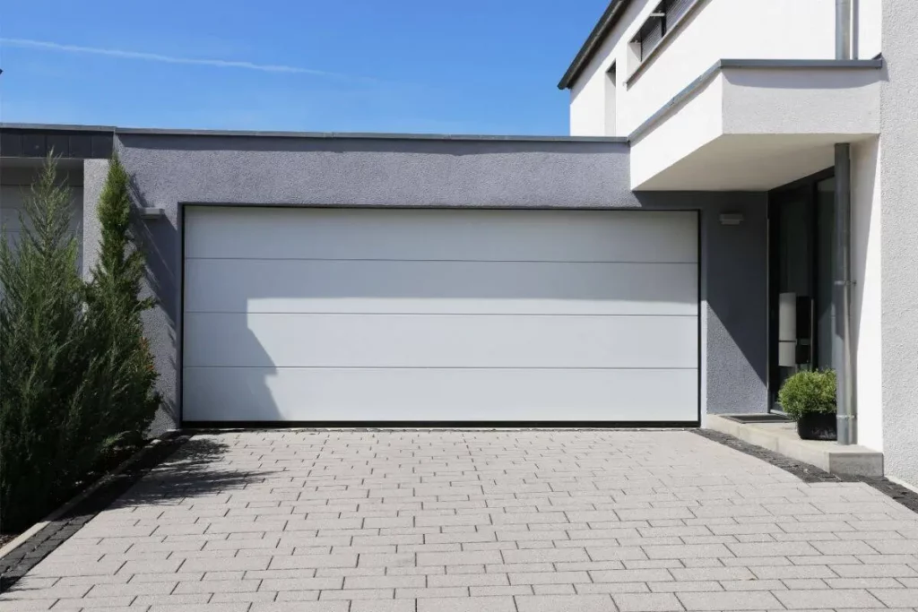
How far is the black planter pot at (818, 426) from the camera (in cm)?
764.5
